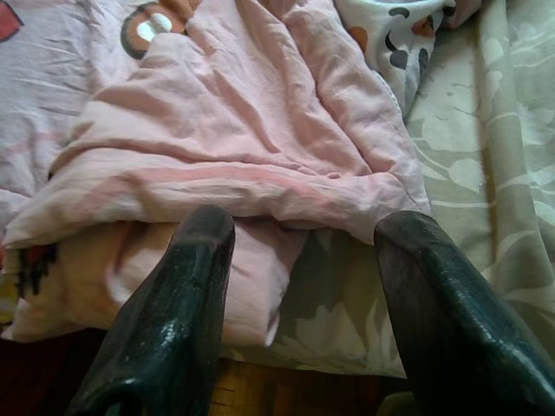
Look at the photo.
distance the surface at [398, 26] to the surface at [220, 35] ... 0.145m
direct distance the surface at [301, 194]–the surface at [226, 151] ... 0.059m
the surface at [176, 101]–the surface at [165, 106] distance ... 0.009m
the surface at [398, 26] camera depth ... 0.270m
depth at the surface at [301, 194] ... 0.205m
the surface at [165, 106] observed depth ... 0.237m
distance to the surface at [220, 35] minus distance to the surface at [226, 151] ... 0.068m
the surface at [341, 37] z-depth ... 0.264m
